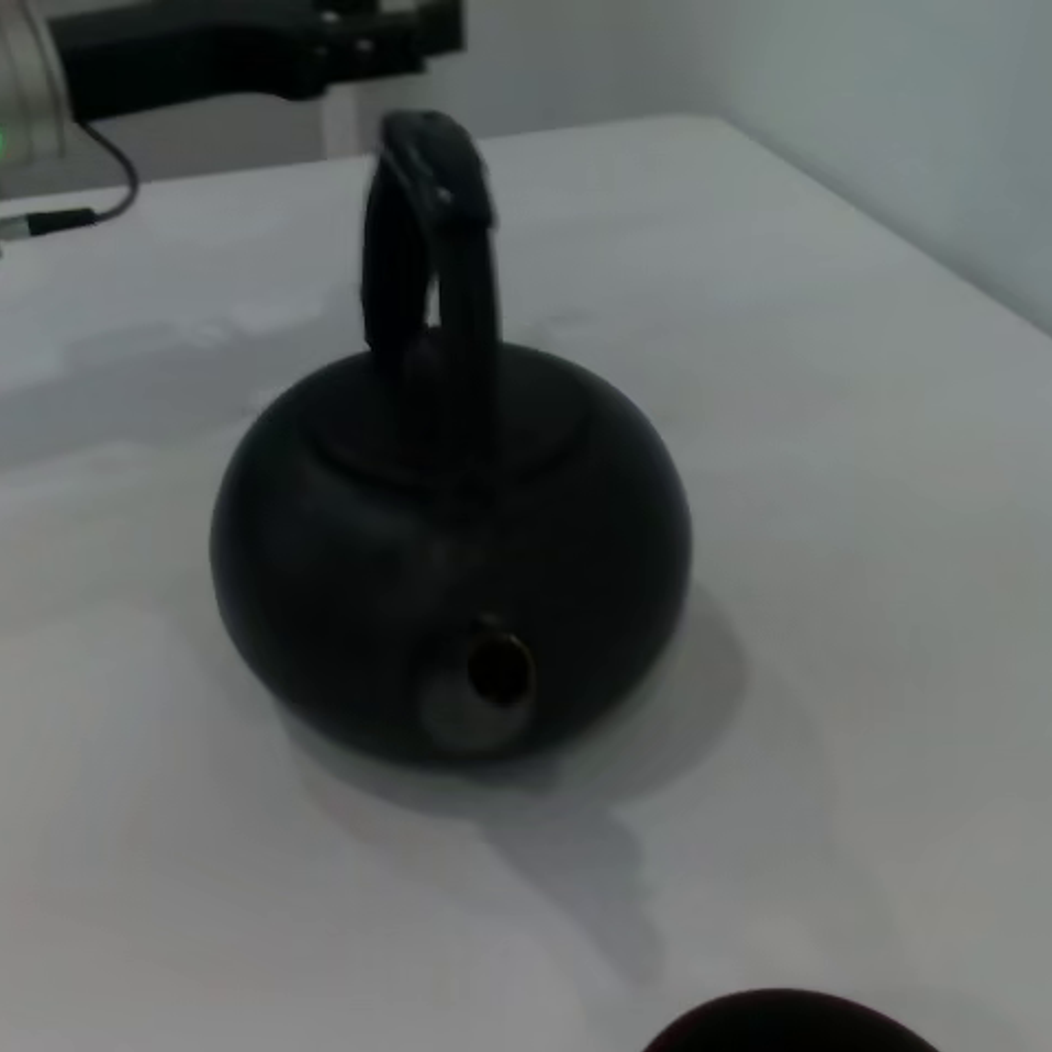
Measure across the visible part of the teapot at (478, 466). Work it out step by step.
Actual size ≈ 11.4 cm
Endpoints: (295, 384), (689, 562)
Apparent size = sqrt((689 - 295)^2 + (562 - 384)^2) = 432 px
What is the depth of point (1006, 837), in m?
0.338
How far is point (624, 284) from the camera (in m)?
0.592
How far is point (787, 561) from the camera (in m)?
0.430
